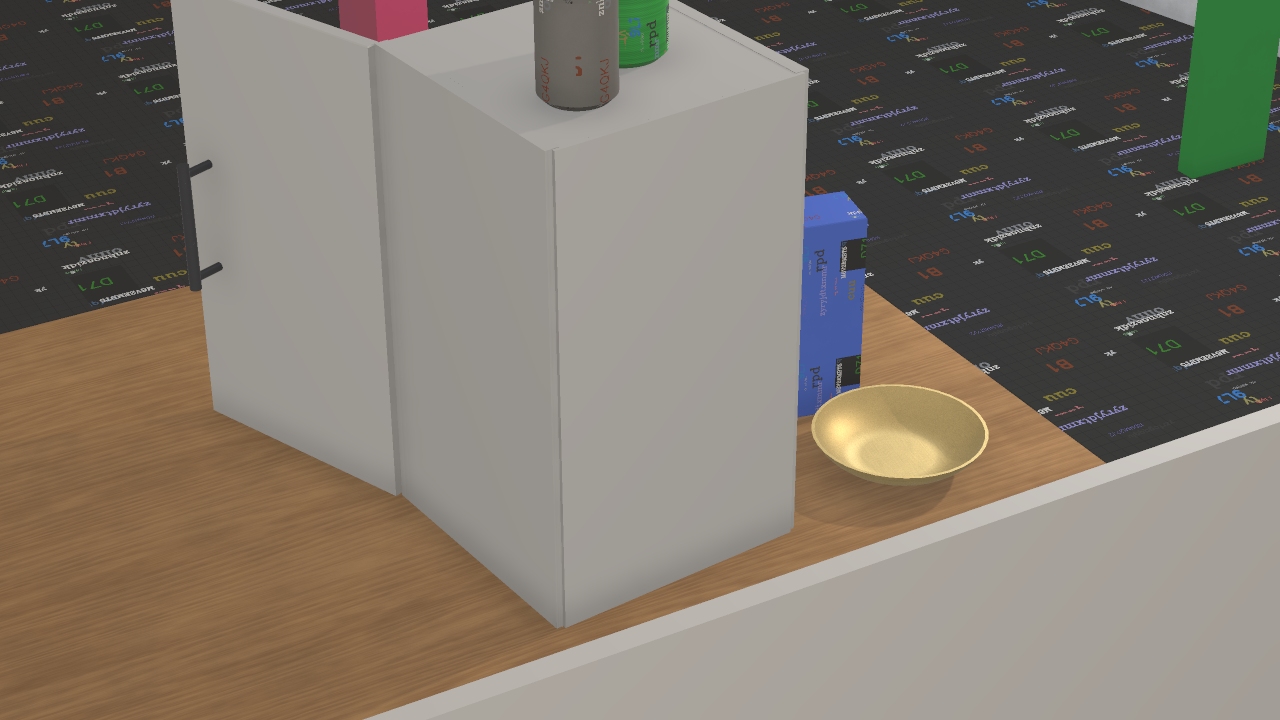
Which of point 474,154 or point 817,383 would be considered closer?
point 474,154

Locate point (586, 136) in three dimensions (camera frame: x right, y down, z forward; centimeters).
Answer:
(-4.0, -16.6, 186.5)

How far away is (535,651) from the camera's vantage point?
2.04 metres

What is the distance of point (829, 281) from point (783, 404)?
209 mm

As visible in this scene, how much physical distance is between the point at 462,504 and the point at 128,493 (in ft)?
1.05

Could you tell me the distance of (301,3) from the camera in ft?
17.43

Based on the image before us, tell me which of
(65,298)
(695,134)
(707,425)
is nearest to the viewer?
(695,134)

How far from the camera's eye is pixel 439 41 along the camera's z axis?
79.42 inches

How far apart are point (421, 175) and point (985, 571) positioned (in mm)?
562

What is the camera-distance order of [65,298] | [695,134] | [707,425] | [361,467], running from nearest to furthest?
[695,134] < [707,425] < [361,467] < [65,298]

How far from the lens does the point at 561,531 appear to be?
2017mm

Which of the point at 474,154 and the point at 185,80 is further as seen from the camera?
the point at 185,80

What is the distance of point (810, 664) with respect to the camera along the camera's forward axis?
1.74 metres

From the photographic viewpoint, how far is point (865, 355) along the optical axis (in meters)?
2.44

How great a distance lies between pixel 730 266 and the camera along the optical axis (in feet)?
6.57

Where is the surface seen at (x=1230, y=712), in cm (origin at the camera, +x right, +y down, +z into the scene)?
(47.5, 28.3, 202.3)

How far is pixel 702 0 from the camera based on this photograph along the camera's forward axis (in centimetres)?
531.7

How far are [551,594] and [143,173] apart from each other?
2.75 metres

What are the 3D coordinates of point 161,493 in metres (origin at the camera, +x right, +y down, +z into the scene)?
(-0.425, 0.119, 2.237)

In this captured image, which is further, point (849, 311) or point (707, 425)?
point (849, 311)

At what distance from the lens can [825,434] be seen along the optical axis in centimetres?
228.3

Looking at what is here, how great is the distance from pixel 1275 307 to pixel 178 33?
2490 mm

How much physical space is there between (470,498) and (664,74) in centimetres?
40.9
